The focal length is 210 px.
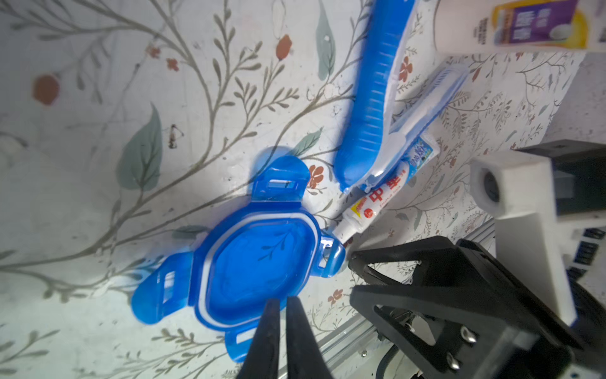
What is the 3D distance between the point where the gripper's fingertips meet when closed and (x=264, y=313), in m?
0.016

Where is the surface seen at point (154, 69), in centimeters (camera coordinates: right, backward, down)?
(-4.7, -7.5, -3.9)

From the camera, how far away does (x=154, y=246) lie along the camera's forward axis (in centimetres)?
9.6

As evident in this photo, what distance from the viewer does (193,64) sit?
0.263ft

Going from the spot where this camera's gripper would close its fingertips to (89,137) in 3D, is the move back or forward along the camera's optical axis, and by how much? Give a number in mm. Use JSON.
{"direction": "back", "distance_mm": 23}

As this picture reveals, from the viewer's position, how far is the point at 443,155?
0.215 metres

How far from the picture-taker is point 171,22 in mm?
73

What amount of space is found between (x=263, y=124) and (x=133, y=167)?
0.183ft

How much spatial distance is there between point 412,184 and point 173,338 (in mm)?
215

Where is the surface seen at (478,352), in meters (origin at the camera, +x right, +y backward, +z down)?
(0.105, -0.117, 0.085)

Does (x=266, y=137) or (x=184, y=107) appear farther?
(x=266, y=137)

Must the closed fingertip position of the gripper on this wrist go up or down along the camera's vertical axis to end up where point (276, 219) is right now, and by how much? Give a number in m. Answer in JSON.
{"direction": "up", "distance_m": 0.033}

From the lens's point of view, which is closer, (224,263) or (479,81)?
(224,263)

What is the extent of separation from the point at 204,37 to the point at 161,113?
3.1cm

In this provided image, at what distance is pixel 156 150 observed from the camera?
0.275 feet

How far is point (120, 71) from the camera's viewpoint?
0.232 ft

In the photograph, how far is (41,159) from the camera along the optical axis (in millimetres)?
69

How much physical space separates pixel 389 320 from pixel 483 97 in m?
0.226

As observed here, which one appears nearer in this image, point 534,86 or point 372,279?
point 372,279

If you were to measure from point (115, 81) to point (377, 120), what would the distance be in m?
0.119

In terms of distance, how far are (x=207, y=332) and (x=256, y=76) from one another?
0.459 ft

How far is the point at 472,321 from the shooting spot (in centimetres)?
11.7

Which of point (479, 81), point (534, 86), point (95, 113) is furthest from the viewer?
point (534, 86)

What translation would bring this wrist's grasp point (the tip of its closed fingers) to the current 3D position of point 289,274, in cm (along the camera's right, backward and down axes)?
(0.1, -4.8, 0.5)

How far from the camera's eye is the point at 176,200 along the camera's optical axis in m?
0.094

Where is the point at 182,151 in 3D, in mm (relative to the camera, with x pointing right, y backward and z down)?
(-44, -89, -14)

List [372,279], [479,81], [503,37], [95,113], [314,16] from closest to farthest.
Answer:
[95,113]
[314,16]
[503,37]
[372,279]
[479,81]
